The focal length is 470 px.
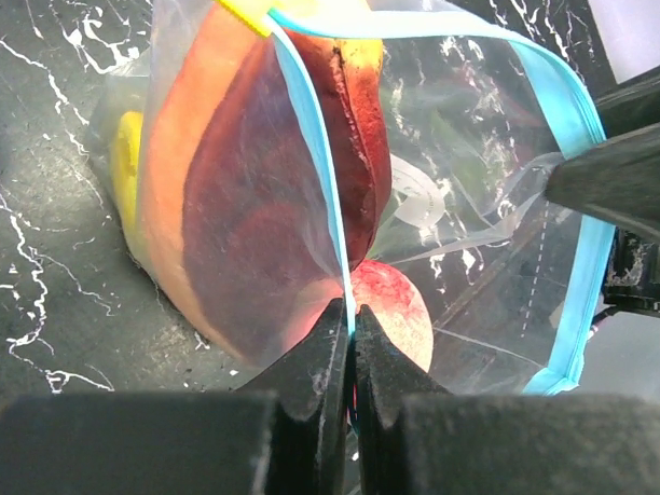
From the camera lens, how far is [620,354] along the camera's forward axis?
0.592m

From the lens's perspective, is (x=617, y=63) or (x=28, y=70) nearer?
(x=28, y=70)

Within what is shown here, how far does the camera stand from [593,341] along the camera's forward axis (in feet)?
1.850

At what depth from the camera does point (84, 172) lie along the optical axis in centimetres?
30.5

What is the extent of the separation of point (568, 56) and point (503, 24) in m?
0.114

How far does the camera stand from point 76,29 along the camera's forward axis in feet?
0.993

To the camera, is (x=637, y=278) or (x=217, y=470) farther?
(x=637, y=278)

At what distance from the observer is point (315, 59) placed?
11.0cm

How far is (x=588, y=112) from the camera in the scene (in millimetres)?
136

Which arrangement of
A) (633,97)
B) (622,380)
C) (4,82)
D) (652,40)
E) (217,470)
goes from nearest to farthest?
1. (217,470)
2. (633,97)
3. (4,82)
4. (652,40)
5. (622,380)

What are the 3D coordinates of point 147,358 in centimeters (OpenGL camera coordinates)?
(-12.4, -7.6, -32.3)

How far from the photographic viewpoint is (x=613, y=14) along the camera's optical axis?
1.853ft

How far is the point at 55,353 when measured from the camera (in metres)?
0.298

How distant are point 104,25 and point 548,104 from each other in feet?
0.955

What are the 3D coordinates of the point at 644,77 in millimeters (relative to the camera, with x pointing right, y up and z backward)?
(99, 54, -140)

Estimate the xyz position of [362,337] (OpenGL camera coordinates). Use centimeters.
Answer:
(0.8, -2.1, -10.8)

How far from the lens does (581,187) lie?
128 millimetres

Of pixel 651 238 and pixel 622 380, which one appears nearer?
pixel 651 238

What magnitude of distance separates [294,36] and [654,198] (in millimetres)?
106

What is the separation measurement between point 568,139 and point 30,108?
30.1 cm

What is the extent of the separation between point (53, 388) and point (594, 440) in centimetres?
33.7

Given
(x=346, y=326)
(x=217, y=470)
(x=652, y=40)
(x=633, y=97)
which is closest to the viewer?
(x=217, y=470)

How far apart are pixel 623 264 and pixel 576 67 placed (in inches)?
10.49
